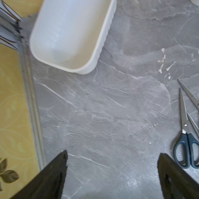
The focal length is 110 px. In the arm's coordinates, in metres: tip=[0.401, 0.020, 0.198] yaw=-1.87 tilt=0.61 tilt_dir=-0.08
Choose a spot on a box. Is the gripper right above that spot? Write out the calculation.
Box: at (97, 51)
Going straight down, the gripper lands at: (121, 127)
Offset right in the image ≈ -0.050 m
Offset up in the image ≈ 0.165 m
Image right, in the arm's axes = (cos(yaw), sin(yaw)) = (cos(-1.87), sin(-1.87)) = (-0.295, -0.956)
Image up, in the arm's axes = (-sin(yaw), cos(yaw)) = (0.956, -0.295)
Move = offset right * image right + offset up * image up = -0.050 * (-0.295, -0.956) + 0.165 * (0.956, -0.295) = (0.172, -0.001) m
New position = tip + move = (0.401, 0.020) + (0.172, -0.001) = (0.573, 0.019) m
Distance to move = sqrt(0.172^2 + (-0.001)^2) = 0.172 m
Lined up (within 0.02 m)? 0.172 >= 0.02, so no
